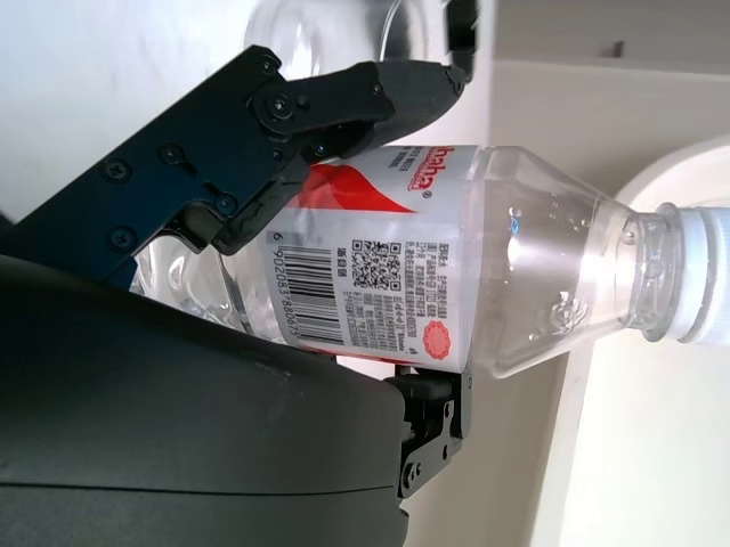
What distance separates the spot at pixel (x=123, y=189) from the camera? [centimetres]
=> Approx. 6.8 centimetres
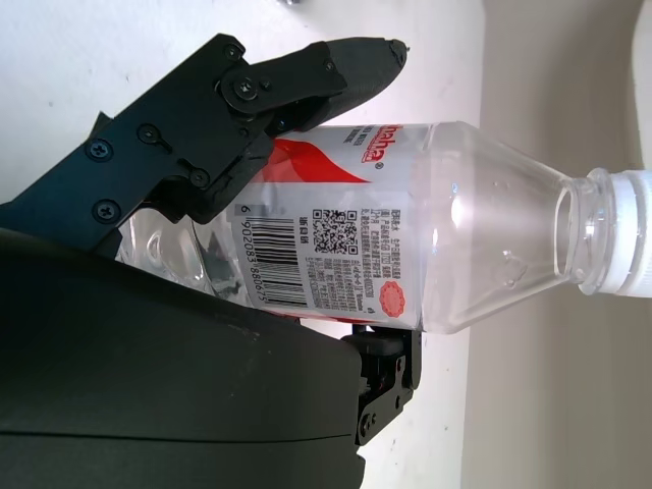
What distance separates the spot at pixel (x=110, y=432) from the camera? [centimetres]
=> Approx. 5.1 centimetres
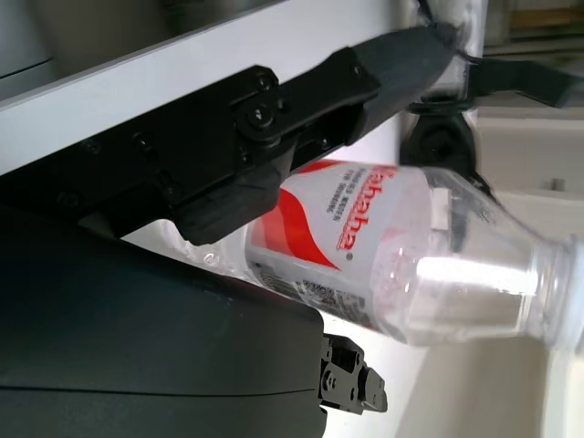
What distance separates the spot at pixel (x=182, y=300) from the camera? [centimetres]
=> Approx. 6.1 centimetres
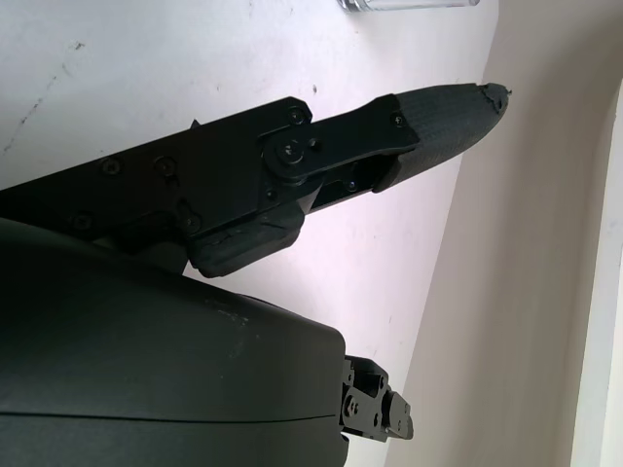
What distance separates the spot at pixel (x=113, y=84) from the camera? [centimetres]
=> Approx. 13.4 centimetres
